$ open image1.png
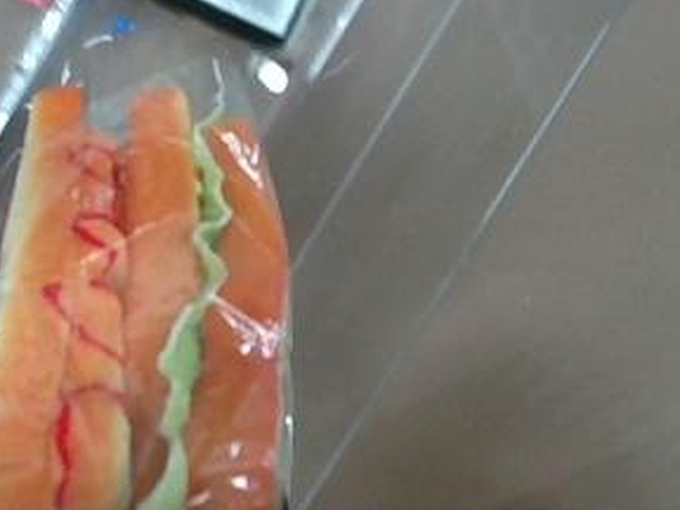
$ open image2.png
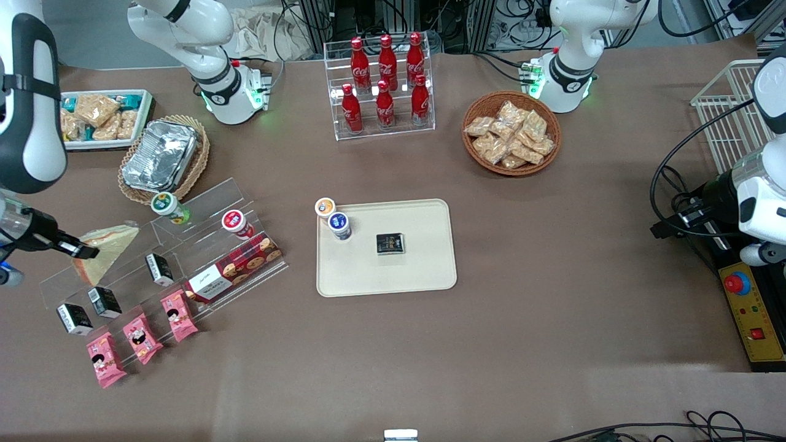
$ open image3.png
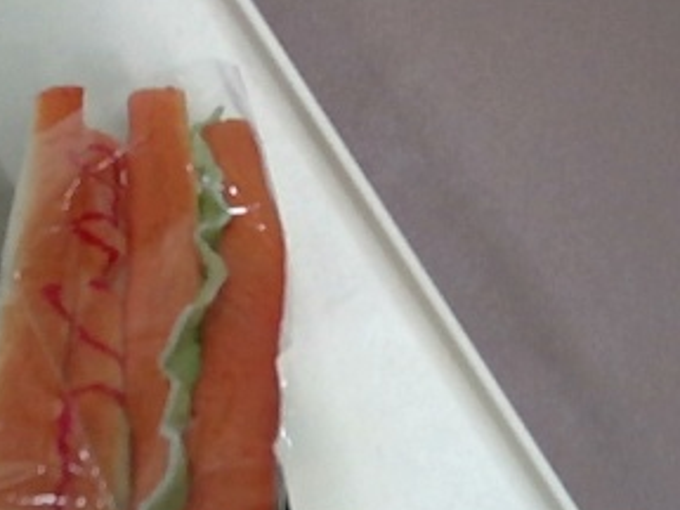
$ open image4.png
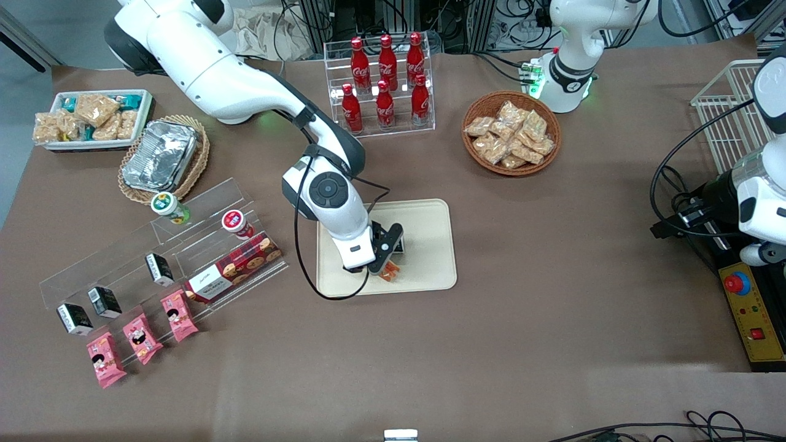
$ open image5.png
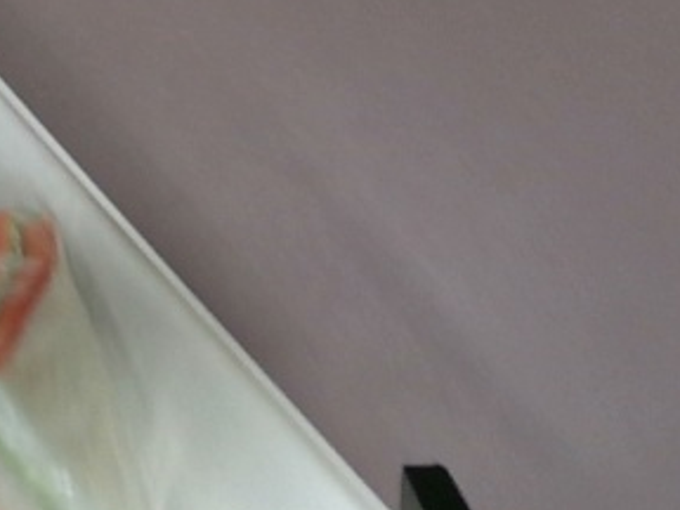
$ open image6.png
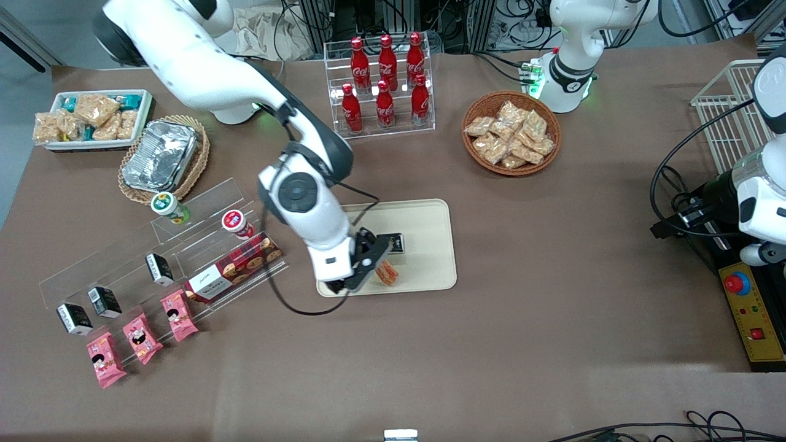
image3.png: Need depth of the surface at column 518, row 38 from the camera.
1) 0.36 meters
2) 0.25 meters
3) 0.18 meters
2) 0.25 meters
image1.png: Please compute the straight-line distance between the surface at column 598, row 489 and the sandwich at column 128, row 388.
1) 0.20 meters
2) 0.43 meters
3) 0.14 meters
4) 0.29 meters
2) 0.43 meters
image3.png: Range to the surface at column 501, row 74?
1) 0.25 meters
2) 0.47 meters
1) 0.25 meters
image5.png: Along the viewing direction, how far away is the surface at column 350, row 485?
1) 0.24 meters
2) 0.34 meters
2) 0.34 meters
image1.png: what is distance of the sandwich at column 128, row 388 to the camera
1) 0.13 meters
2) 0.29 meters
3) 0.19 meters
1) 0.13 meters
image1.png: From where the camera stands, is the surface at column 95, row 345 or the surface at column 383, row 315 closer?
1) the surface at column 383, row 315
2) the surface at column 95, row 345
2) the surface at column 95, row 345
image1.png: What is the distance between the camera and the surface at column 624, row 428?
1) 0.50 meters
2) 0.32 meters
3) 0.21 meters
1) 0.50 meters
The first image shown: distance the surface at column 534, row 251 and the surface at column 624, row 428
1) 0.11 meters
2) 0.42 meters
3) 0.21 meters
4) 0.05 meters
1) 0.11 meters
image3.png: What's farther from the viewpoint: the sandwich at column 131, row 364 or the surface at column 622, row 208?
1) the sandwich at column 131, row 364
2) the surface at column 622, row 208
2) the surface at column 622, row 208
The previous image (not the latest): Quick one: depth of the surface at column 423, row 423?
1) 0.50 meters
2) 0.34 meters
2) 0.34 meters
